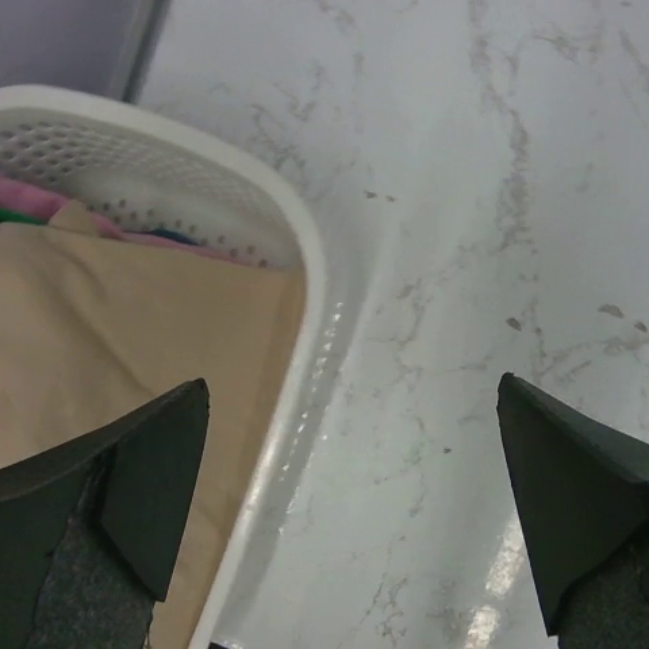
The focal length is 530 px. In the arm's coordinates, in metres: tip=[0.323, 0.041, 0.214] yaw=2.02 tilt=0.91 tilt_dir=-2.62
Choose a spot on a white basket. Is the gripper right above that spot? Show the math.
White basket: at (146, 169)
Spot straight below the gripper: (383, 362)
Error right in the image ≈ -0.146 m
Error up in the image ≈ 0.121 m
Image right, in the arm's axes = (cos(yaw), sin(yaw)) = (cos(2.02), sin(2.02)) = (-0.434, 0.901)
Image up, in the arm's axes = (-sin(yaw), cos(yaw)) = (-0.901, -0.434)
Move = error right * image right + error up * image up = -0.146 * (-0.434, 0.901) + 0.121 * (-0.901, -0.434) = (-0.046, -0.184) m
New position = tip + move = (0.323, 0.041) + (-0.046, -0.184) = (0.277, -0.143) m
Length of the move = sqrt((-0.046)^2 + (-0.184)^2) = 0.190 m
Lined up (within 0.02 m)? 0.190 >= 0.02, so no
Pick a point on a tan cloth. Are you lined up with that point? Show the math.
Tan cloth: at (53, 330)
Spot straight below the gripper: (383, 362)
Error right in the image ≈ -0.148 m
Error up in the image ≈ 0.019 m
Image right, in the arm's axes = (cos(yaw), sin(yaw)) = (cos(2.02), sin(2.02)) = (-0.434, 0.901)
Image up, in the arm's axes = (-sin(yaw), cos(yaw)) = (-0.901, -0.434)
Move = error right * image right + error up * image up = -0.148 * (-0.434, 0.901) + 0.019 * (-0.901, -0.434) = (0.047, -0.142) m
New position = tip + move = (0.323, 0.041) + (0.047, -0.142) = (0.370, -0.101) m
Length of the move = sqrt(0.047^2 + (-0.142)^2) = 0.150 m
Lined up (within 0.02 m)? 0.150 >= 0.02, so no
